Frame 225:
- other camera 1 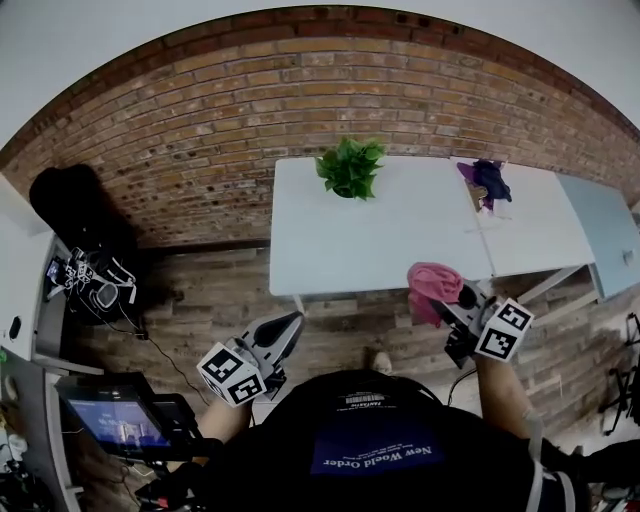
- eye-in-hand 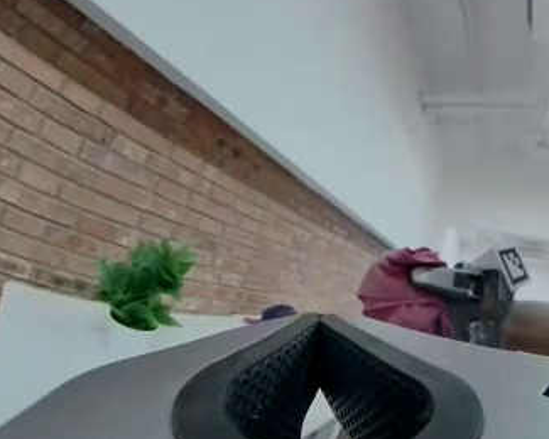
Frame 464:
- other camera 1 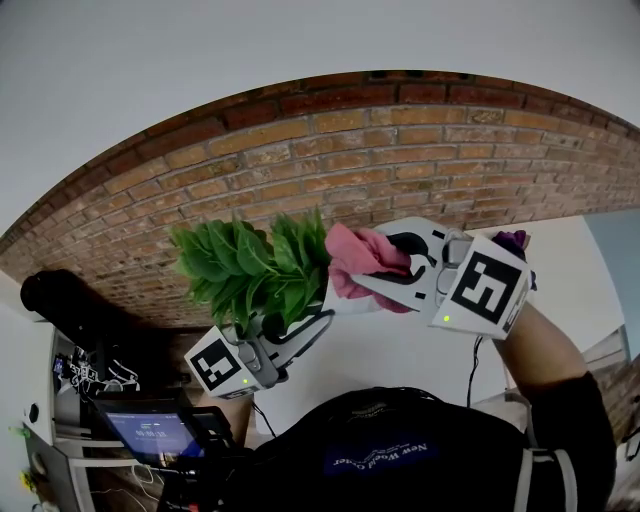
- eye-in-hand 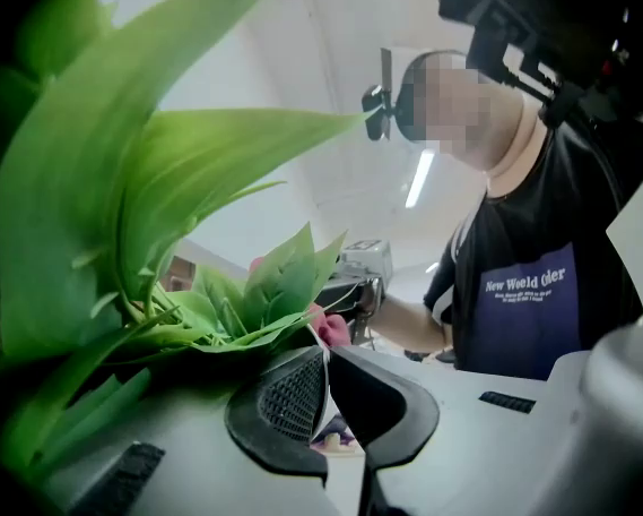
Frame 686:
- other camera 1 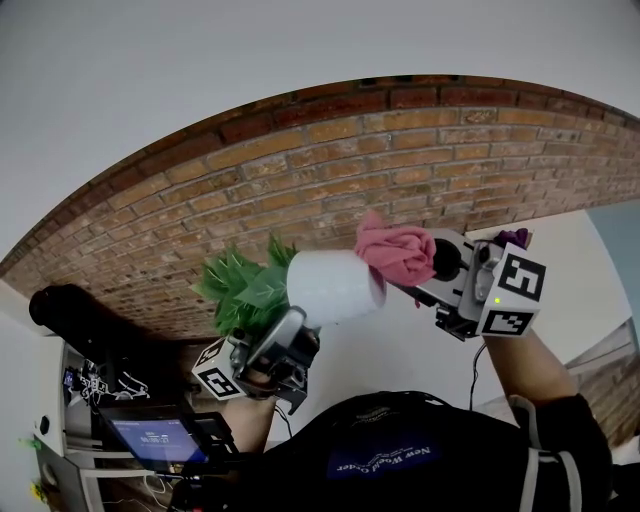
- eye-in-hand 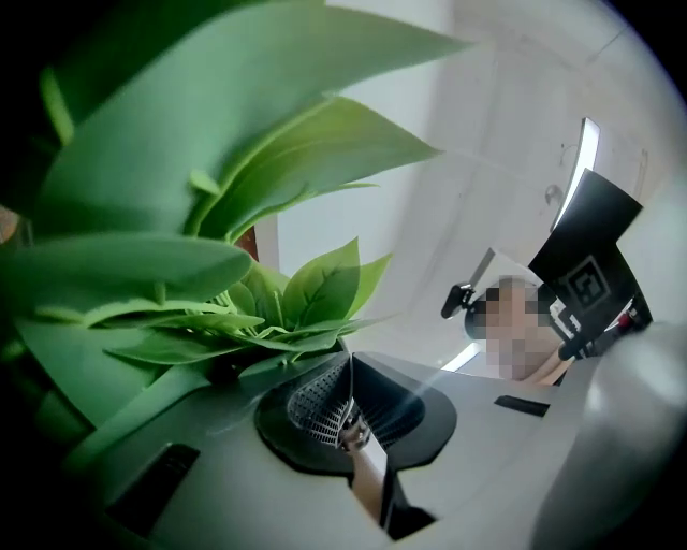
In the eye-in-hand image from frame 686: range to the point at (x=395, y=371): 0.08 m.
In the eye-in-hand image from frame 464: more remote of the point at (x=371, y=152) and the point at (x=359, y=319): The point at (x=371, y=152).
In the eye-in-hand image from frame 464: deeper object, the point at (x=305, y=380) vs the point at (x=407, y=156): The point at (x=407, y=156).
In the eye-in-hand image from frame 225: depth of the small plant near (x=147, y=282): 0.52 m.
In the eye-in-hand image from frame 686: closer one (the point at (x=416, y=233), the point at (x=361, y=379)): The point at (x=361, y=379).
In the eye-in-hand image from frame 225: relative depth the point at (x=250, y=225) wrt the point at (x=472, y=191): -1.85 m.
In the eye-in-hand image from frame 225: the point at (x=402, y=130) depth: 1.83 m.
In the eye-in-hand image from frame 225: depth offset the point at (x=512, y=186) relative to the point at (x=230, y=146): 1.63 m.
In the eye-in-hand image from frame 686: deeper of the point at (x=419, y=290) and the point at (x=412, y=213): The point at (x=419, y=290).
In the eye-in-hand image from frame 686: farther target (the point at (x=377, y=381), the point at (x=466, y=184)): The point at (x=466, y=184).
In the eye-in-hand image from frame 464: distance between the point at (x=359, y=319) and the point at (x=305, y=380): 0.16 m.
